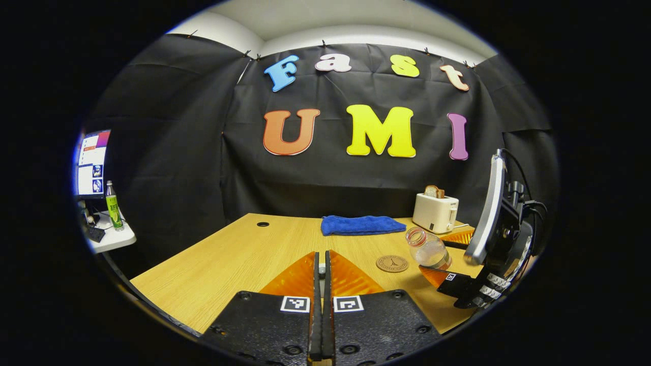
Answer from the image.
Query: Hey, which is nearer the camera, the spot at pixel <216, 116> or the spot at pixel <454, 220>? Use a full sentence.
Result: Between the spot at pixel <216, 116> and the spot at pixel <454, 220>, the one closer to the camera is the spot at pixel <454, 220>.
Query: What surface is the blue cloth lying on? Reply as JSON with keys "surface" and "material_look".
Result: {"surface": "table", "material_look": "light wood"}
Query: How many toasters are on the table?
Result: There is one toaster on the table.
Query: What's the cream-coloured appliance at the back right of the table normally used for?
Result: It's used for toasting slices of bread.
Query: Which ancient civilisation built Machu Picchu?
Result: Machu Picchu was built by the Inca.
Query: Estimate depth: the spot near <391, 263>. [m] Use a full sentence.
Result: Along the camera's viewing axis, the spot near <391, 263> is 0.344 m out.
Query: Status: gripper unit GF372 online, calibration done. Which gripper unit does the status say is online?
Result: Unit GF372
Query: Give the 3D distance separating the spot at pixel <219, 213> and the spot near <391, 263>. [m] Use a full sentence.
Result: Measured in 3D, the distance from the spot at pixel <219, 213> to the spot near <391, 263> is 0.799 m.
